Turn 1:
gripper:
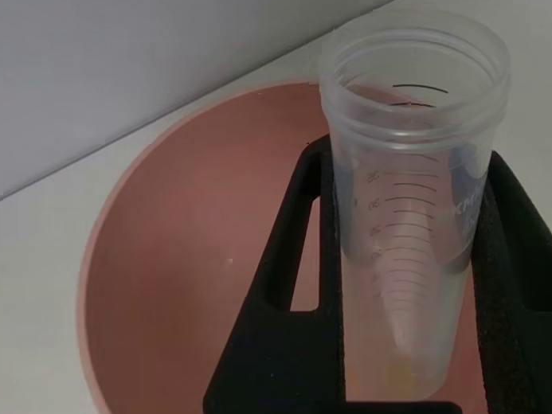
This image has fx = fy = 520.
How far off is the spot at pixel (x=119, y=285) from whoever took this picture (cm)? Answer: 19.2cm.
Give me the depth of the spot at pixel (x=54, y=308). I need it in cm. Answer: 26.4cm.
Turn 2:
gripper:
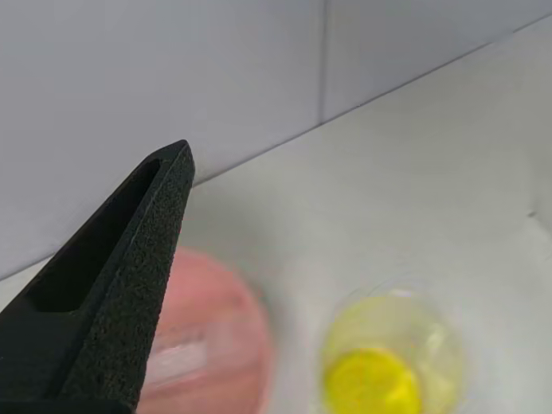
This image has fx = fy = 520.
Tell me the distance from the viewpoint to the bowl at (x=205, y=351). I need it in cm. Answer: 36.6cm.
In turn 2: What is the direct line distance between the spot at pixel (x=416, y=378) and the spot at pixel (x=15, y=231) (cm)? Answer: 29.7cm.
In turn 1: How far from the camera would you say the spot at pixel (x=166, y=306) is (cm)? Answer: 21.2cm.
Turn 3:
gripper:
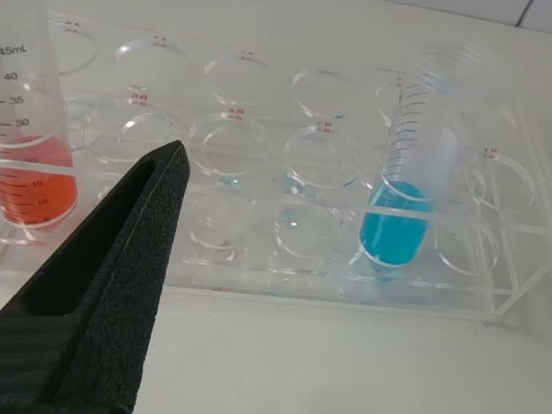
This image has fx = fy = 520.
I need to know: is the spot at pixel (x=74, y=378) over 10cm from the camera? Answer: No.
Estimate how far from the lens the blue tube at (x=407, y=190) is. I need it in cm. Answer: 20.8cm.
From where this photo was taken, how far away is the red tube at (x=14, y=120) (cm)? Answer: 19.0cm.
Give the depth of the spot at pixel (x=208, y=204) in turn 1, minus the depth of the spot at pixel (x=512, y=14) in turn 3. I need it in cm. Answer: -15.9cm.
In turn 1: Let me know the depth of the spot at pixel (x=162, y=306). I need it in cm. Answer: 20.9cm.
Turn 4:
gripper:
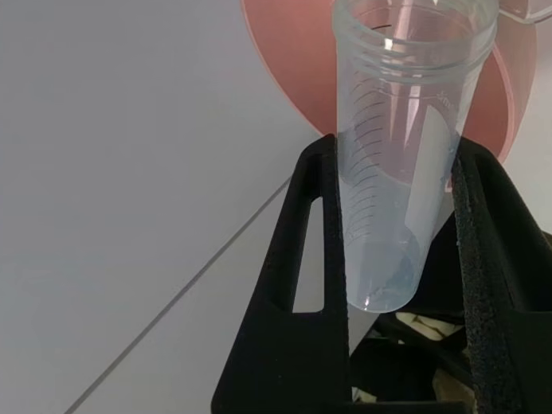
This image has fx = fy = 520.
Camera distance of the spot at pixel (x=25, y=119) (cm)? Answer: 28.1cm.
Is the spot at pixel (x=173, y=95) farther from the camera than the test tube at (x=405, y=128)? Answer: Yes.
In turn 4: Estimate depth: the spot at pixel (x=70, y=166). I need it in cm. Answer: 31.0cm.
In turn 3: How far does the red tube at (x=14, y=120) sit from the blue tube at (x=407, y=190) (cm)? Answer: 14.6cm.
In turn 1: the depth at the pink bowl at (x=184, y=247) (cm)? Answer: 22.3cm.
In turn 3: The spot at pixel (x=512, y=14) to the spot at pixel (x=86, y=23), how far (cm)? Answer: 31.7cm.
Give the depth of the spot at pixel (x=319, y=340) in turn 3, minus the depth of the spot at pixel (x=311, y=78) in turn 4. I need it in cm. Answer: -5.5cm.
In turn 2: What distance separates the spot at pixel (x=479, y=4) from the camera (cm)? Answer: 45.8cm.
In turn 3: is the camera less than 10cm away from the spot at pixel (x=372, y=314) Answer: No.
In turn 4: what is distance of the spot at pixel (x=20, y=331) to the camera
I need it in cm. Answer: 33.5cm.
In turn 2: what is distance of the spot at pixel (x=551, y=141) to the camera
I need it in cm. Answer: 45.4cm.
